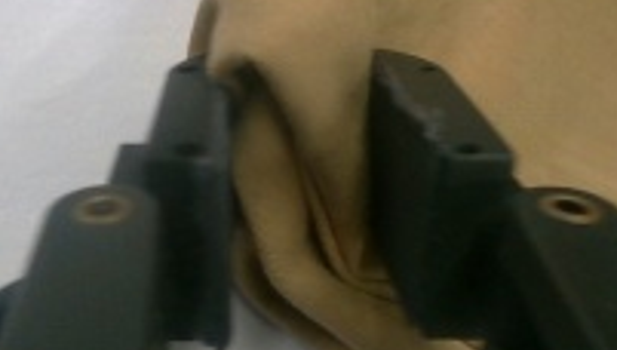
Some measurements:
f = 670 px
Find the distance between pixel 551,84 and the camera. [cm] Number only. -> 13.7
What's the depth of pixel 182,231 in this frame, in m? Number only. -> 0.074
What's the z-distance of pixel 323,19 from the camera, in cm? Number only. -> 9.0
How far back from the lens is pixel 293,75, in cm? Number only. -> 8.6
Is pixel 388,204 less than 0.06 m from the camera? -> No
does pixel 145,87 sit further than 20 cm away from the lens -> No
